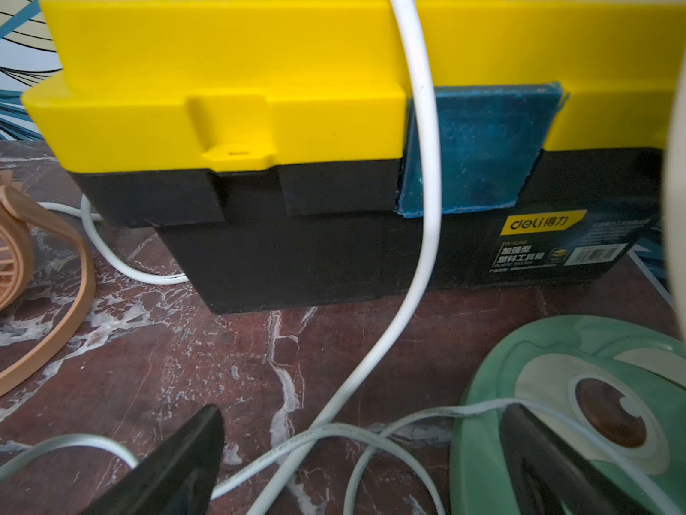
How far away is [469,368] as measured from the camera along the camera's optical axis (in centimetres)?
19.7

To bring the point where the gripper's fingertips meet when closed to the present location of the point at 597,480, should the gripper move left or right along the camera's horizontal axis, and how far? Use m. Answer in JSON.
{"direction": "right", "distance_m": 0.049}

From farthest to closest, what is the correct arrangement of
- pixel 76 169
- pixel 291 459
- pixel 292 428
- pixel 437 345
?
pixel 437 345 > pixel 292 428 > pixel 291 459 > pixel 76 169

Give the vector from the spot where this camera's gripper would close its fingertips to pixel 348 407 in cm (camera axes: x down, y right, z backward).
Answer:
(3.9, -0.3, -9.0)

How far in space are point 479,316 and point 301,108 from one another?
19.4 cm

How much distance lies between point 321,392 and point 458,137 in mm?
162

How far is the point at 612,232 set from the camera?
19.1cm

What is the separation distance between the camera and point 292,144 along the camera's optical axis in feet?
0.394

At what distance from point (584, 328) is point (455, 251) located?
0.102 m

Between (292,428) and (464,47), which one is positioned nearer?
(464,47)

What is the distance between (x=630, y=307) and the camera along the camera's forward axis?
8.71 inches

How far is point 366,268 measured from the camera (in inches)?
7.87

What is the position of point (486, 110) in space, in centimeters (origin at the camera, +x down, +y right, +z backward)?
(-5.7, 6.0, -11.6)

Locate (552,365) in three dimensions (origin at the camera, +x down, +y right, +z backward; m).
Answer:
(0.061, 0.128, -0.168)

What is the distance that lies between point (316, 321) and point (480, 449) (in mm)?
131

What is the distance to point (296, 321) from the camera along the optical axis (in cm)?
22.8

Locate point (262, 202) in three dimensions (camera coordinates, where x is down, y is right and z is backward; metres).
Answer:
(-0.026, -0.040, -0.149)

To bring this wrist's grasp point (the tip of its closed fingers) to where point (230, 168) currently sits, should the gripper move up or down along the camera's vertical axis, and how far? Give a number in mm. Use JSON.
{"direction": "up", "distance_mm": 84}

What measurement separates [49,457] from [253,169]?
0.199m

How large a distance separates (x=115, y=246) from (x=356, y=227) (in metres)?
0.253

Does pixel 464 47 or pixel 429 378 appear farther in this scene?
pixel 429 378

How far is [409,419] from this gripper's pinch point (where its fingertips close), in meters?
0.075

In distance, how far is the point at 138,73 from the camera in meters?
0.110

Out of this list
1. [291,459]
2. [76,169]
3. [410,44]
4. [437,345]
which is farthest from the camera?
[437,345]

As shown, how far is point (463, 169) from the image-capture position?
0.134m

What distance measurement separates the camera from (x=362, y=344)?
8.37 inches

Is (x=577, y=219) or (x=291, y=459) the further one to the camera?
(x=577, y=219)
